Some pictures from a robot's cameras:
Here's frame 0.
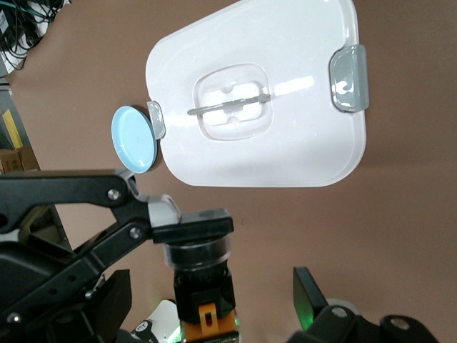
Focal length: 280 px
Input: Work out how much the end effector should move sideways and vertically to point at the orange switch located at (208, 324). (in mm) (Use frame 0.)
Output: left 8 mm, down 86 mm
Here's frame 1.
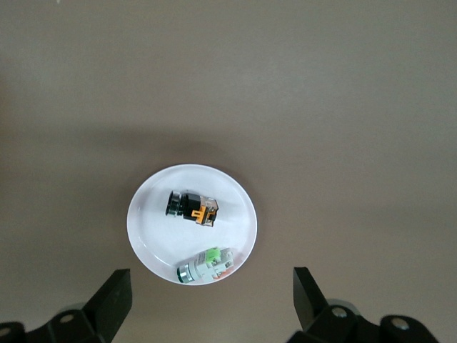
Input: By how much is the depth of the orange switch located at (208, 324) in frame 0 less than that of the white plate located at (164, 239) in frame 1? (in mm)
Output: 166 mm
